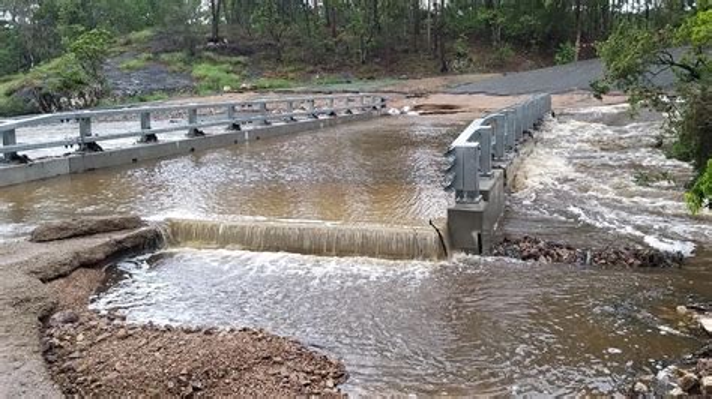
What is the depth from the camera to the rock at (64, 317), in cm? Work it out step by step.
Edge pixels: (50, 319), (79, 316)
Actual size across the line of sight ~ 26.5 cm
Size in the image = sqrt((79 - 50)**2 + (319 - 316)**2) = 29 px
Focal length ~ 670 px
Depth = focal length * actual size / size in the image = 670 * 26.5 / 29 = 612.2 cm
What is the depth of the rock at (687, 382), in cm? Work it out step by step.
Edge pixels: (678, 382), (700, 382)
Actual size across the line of sight ~ 15.4 cm
Size in the image = 700 - 678 = 22 px
Depth = focal length * actual size / size in the image = 670 * 15.4 / 22 = 469.0 cm
